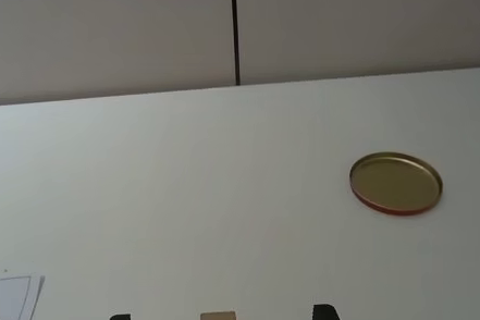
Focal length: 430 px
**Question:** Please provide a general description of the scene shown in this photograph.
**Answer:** A pale, mostly empty surface stands in front of light panels separated by a dark vertical gap. A round, shallow lid-like object with a gold-coloured interior and a reddish rim lies towards the right, and the corner of a sheet of paper appears at the lower left. Two dark tips and a small tan object are partly visible along the bottom edge.

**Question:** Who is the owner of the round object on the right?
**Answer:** The photo cannot show that.

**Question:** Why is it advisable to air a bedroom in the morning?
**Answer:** Airing a bedroom lets fresh air in and helps to remove moisture that has built up overnight.

**Question:** Using depth, how far is the gold-coloured round lid at <395, 181> from the white table at <135, 189> (millimeters)? Tell me briefly.
**Answer:** It comes to 196mm.

**Question:** What's the camera depth reading for the gold-coloured round lid at <395, 181> (millimeters)? Tell me briefly.
**Answer:** Roughly 314mm from the viewpoint.

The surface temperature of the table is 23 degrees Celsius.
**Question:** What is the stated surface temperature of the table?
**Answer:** 23 degrees Celsius.

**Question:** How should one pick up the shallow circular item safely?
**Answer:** Grip it gently by its rim.

**Question:** The gold-coloured round lid at <395, 181>: how wide (millimeters)? Tell me briefly.
**Answer:** I'd put it at 64mm.

